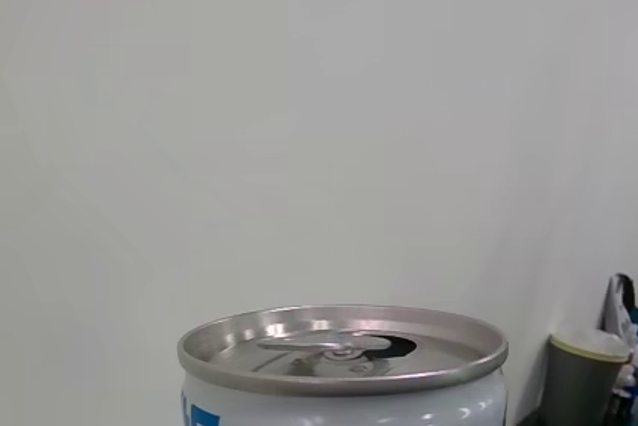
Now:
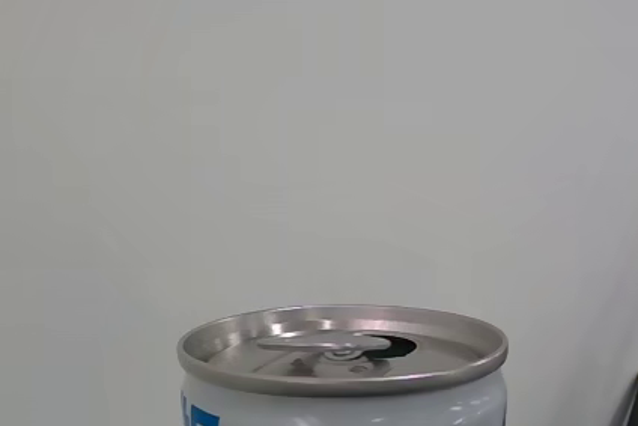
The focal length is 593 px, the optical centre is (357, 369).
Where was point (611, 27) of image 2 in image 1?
[442, 55]
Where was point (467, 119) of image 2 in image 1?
[326, 132]
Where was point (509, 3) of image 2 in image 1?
[346, 50]
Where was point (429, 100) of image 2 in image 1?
[293, 120]
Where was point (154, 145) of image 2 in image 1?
[105, 162]
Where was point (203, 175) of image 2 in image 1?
[138, 179]
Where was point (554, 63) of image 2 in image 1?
[395, 86]
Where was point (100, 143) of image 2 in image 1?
[73, 163]
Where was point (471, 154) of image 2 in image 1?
[334, 156]
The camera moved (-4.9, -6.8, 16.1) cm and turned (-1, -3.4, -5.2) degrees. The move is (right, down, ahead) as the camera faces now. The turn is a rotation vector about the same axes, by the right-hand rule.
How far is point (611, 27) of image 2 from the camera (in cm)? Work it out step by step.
Match in image 1: (442, 55)
Lens distortion: small
Without the rotation = (442, 55) rotated by (1, 3.4, 5.2) degrees = (509, 49)
Parallax in x = 509 - 611 = -102 px
Pixels from centre = 509 - 357 = 152 px
Depth = (focal length * move right - pixels from centre * move ahead) / parallax = (593 * (-4.9) - 152 * 16.1) / (-102) = (-2905.7 - 2447.2) / (-102) = -5352.9 / (-102) = 52.5 cm
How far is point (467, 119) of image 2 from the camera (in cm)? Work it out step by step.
Match in image 1: (326, 132)
Lens distortion: small
Without the rotation = (326, 132) rotated by (1, 3.4, 5.2) degrees = (383, 120)
Parallax in x = 383 - 467 = -84 px
Pixels from centre = 383 - 357 = 26 px
Depth = (focal length * move right - pixels from centre * move ahead) / parallax = (593 * (-4.9) - 26 * 16.1) / (-84) = (-2905.7 - 418.6) / (-84) = -3324.3 / (-84) = 39.6 cm
